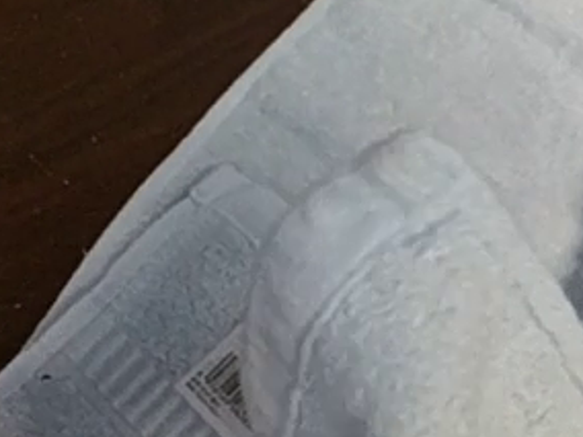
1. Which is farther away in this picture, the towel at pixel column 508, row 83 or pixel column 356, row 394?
towel at pixel column 508, row 83
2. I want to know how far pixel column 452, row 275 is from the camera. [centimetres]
10.1
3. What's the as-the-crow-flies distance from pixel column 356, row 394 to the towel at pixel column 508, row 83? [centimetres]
16.2
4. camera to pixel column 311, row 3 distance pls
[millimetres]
240
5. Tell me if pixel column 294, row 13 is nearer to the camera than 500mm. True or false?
True
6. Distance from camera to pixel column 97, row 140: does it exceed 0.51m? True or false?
False
